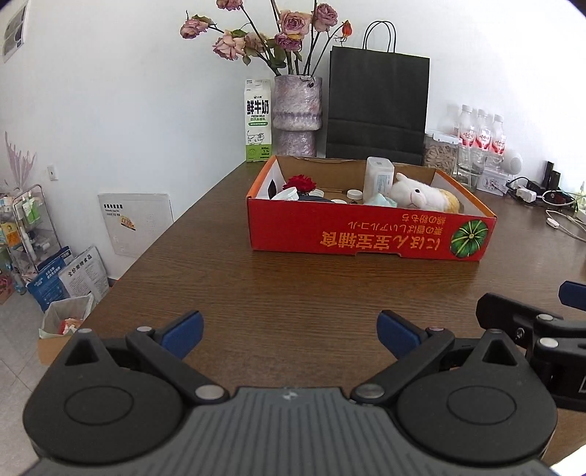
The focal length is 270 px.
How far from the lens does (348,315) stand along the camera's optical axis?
0.25 meters

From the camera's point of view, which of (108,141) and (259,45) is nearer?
(259,45)

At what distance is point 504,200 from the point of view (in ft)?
1.86

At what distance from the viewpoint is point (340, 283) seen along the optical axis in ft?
0.97

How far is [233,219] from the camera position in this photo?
0.43 meters

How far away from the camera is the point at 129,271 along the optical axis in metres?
0.31

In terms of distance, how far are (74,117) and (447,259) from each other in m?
1.41

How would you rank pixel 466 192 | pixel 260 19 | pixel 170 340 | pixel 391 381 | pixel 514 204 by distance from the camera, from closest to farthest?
1. pixel 391 381
2. pixel 170 340
3. pixel 466 192
4. pixel 514 204
5. pixel 260 19

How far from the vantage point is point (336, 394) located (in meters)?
0.06

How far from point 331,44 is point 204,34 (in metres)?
0.40

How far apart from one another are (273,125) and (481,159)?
1.870ft

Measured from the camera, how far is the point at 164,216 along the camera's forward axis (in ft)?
3.32

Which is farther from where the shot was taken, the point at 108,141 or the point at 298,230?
the point at 108,141

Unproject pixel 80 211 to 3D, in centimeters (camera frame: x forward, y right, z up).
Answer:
(109.3, -108.1, 17.5)

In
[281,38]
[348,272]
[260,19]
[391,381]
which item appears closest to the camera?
[391,381]

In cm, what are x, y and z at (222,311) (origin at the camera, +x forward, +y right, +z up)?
(25.7, -6.7, -6.5)

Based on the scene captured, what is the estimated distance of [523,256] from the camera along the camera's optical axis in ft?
1.11

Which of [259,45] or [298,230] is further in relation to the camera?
[259,45]

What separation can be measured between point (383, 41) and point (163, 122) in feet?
2.48

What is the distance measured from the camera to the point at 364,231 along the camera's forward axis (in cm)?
31.5

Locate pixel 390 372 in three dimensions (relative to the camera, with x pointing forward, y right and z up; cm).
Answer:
(6.7, 2.8, -3.6)

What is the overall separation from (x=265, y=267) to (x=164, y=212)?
2.774ft

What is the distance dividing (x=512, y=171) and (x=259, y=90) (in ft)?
2.63
